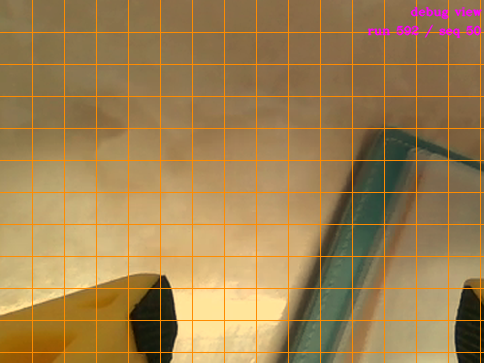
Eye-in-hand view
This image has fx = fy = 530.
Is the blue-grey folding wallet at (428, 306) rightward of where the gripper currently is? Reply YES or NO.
YES.
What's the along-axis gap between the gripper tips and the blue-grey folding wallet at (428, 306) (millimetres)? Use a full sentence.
Looking down the gripper's axis, the fingertips are behind the blue-grey folding wallet at (428, 306) by 62mm.
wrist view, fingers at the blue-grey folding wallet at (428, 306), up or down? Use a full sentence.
Per the wrist feed, pointing the jaws at the blue-grey folding wallet at (428, 306) needs a move down.
